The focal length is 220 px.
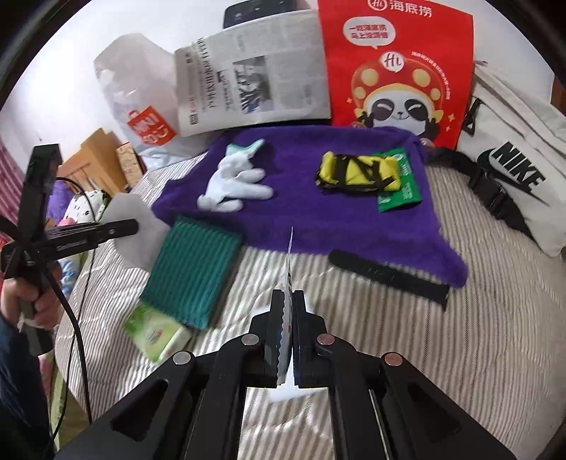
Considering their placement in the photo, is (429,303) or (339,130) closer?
(429,303)

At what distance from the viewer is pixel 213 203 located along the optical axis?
0.266m

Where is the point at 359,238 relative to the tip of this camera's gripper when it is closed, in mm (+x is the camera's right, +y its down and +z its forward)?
(67, -39, 69)

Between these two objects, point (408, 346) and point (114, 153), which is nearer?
point (408, 346)

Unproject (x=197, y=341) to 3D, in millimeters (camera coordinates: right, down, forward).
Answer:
(-92, 103, 193)

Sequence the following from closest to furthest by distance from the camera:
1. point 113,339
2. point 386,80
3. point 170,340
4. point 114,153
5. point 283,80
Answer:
point 170,340 < point 113,339 < point 386,80 < point 283,80 < point 114,153

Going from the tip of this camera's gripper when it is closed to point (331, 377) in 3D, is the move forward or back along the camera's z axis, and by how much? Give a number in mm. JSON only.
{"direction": "back", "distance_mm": 67}

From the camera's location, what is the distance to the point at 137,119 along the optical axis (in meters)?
0.288

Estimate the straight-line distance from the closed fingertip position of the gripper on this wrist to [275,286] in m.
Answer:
0.089

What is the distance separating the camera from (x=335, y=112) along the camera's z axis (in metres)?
0.309

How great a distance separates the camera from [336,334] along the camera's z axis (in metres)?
0.178

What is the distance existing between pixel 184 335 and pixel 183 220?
13.9cm

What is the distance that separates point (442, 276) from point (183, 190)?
345mm

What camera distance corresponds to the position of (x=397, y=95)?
24.2cm

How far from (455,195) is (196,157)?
1.591 ft

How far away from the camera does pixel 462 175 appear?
264mm

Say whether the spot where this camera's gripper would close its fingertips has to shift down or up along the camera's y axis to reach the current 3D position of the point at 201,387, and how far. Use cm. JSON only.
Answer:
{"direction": "down", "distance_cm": 1.7}

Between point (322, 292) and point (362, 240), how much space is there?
6.3 centimetres

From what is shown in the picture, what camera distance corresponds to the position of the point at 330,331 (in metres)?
0.181

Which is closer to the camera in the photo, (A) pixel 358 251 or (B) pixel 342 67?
(A) pixel 358 251

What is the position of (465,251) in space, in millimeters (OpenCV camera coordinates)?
(209, 12, 195)

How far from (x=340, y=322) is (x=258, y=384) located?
133 mm

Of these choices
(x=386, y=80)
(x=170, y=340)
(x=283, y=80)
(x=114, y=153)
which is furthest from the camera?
(x=114, y=153)

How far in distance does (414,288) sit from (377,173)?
5.42 inches

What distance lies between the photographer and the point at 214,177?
0.305 m

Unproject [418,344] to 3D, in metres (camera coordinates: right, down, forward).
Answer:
(0.119, 0.094, 0.155)

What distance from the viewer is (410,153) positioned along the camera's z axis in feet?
0.859
